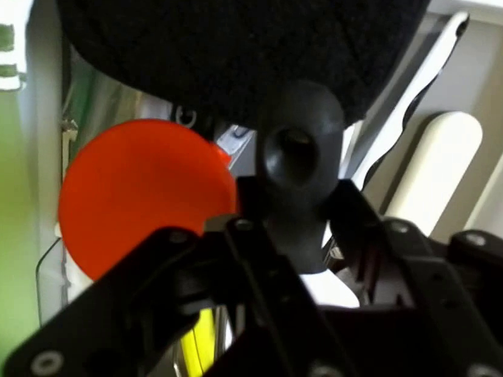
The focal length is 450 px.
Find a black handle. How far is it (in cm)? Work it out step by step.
Location: (301, 116)
Endpoints: (256, 170), (337, 181)
Size in the image = √((337 - 256)² + (181 - 170)²) = 82 px
Actual size ≈ 2.8 cm
Depth = focal length · actual size / size in the image = 450 · 2.8 / 82 = 15.4 cm
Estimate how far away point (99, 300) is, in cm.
9.5
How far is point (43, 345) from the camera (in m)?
0.083
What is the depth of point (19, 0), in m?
0.200
